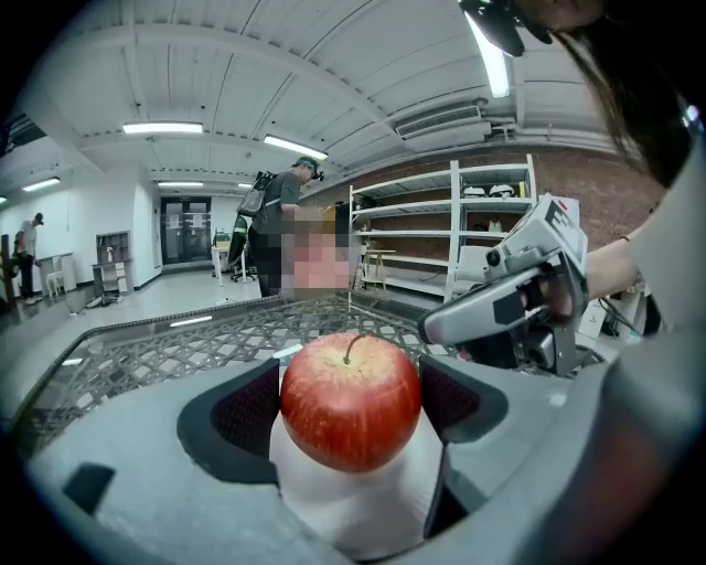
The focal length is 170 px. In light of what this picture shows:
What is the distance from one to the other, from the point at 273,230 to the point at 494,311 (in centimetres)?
134.4

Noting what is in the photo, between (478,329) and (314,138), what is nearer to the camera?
(478,329)

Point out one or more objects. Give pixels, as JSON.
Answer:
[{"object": "plate", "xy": [353, 502]}, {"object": "apple", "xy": [351, 401]}]

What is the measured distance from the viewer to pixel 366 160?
3693mm

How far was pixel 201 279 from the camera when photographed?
10.829 feet

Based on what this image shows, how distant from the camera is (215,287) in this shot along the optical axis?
2.757 metres

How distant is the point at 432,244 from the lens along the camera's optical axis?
2871 mm

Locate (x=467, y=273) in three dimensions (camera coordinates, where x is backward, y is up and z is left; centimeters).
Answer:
(-200.7, 8.2, -153.6)

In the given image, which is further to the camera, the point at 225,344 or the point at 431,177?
the point at 431,177

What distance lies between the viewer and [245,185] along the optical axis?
403.6 centimetres

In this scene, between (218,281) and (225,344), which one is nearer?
(225,344)

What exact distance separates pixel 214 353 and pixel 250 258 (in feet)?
13.885

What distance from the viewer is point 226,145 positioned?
7.192 ft

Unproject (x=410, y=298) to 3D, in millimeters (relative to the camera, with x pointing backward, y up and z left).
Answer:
(-2631, -316, -933)

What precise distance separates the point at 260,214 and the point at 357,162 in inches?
150.07

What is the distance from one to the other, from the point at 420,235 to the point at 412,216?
60.5cm

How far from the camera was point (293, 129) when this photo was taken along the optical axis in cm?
237.9

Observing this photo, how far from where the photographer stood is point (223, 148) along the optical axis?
2500 mm
